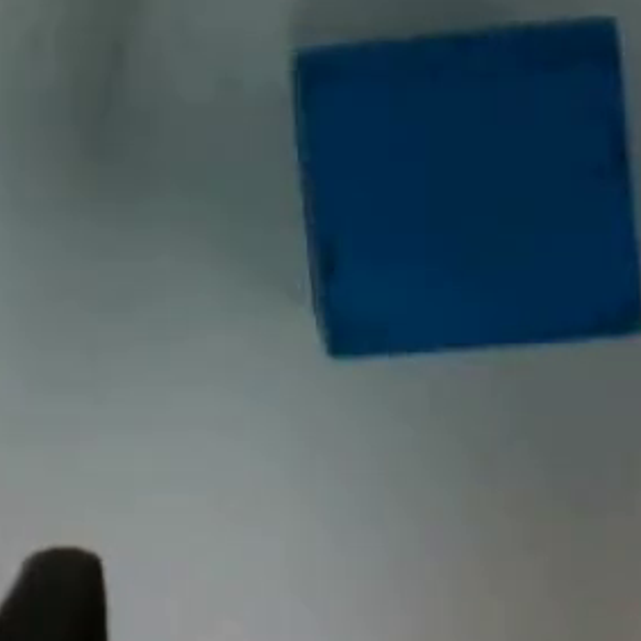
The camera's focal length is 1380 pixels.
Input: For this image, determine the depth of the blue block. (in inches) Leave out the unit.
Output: 8.3
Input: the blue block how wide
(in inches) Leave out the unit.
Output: 1.9
